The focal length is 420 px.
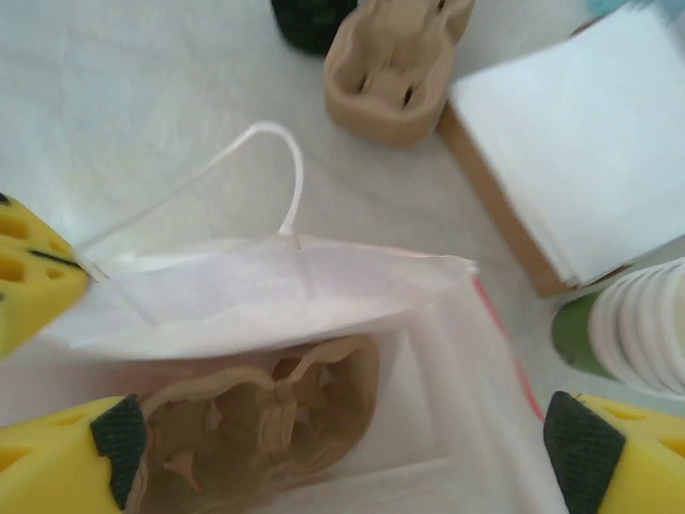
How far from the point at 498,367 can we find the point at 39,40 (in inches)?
24.06

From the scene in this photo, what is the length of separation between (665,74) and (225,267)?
43.7cm

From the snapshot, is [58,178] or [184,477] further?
[58,178]

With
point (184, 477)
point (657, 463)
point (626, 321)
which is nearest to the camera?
point (657, 463)

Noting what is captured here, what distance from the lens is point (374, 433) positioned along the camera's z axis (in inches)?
15.06

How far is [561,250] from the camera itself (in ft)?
1.15

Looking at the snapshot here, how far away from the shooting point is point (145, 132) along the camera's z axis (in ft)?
1.48

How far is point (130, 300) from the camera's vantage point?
0.18 m

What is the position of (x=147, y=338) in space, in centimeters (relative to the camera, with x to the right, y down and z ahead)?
(-9.3, 3.9, 20.4)

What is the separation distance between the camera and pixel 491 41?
0.47 metres

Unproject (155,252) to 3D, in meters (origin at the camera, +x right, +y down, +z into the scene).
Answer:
(-0.183, -0.006, 0.423)

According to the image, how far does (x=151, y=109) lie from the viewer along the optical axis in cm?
45.6

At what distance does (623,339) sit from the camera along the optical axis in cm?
26.6

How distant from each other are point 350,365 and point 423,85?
0.821ft

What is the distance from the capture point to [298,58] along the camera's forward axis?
0.46 meters

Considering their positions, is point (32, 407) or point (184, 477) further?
point (32, 407)
